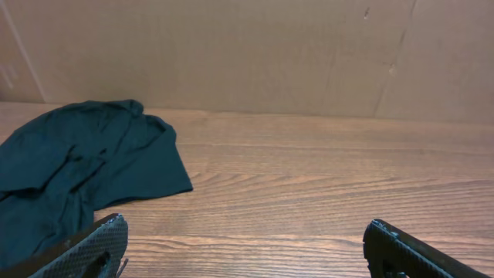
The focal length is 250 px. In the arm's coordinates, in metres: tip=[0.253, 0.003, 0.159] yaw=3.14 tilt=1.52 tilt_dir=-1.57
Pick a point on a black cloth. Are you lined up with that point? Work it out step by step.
Black cloth: at (89, 158)
Spot straight below the gripper: below the image
Offset right in the image: about -0.228 m
Offset up in the image: about 0.249 m
Image right, in the arm's axes = (cos(yaw), sin(yaw)) = (cos(3.14), sin(3.14)) = (-1.000, 0.002)
Image up, in the arm's axes = (-sin(yaw), cos(yaw)) = (-0.002, -1.000)
Move = offset right * image right + offset up * image up = -0.228 * (-1.000, 0.002) + 0.249 * (-0.002, -1.000) = (0.228, -0.249) m
Goal = tip + move = (0.253, 0.003) + (0.228, -0.249) = (0.481, -0.246) m
Length of the move = sqrt(0.228^2 + (-0.249)^2) = 0.338 m
Lined up (within 0.02 m)? 0.338 >= 0.02, so no
